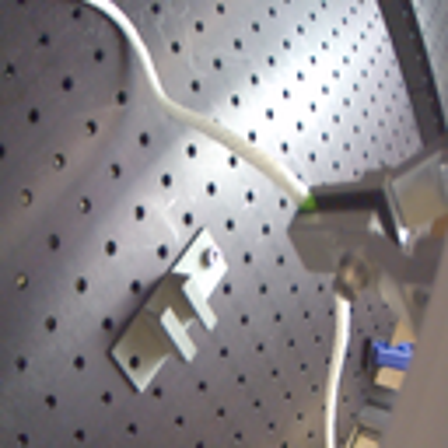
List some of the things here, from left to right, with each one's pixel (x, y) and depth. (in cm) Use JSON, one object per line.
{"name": "metal bracket", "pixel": [159, 334], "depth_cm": 22.2}
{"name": "blue plastic clip", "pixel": [397, 358], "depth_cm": 36.8}

